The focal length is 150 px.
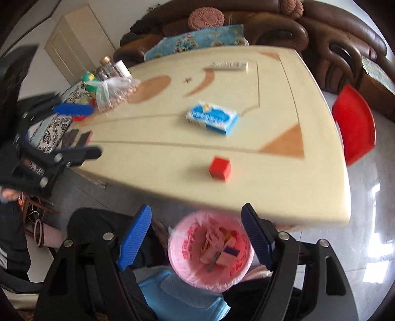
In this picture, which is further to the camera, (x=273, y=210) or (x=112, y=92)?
(x=112, y=92)

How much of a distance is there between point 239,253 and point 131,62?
5.991 feet

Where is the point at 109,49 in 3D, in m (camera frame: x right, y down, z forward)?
(-1.532, -2.106, 1.773)

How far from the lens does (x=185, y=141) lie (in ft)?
1.123

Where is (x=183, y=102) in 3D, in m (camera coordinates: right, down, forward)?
(-0.034, -0.189, 0.418)

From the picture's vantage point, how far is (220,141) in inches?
12.40

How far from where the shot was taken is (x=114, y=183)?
0.367 metres

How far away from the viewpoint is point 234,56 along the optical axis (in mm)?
510

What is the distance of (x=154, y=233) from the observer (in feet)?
1.910

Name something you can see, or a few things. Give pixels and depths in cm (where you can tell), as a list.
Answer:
- blue-and-white carton (212,120): 32.1 cm
- pink-lined bin (187,266): 43.0 cm
- red cube (220,169): 25.0 cm
- clear plastic bag (116,92)
- cream worktop (153,158): 34.7 cm
- remote control (229,65): 44.0 cm

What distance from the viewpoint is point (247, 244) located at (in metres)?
0.393

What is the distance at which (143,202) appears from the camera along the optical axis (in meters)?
0.845

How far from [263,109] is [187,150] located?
214mm

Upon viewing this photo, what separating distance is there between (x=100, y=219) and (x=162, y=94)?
44.7 cm

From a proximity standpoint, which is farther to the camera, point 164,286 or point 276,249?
point 164,286

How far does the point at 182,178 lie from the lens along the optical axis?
300 mm

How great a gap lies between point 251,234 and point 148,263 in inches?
20.01

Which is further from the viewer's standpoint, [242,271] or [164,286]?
[164,286]
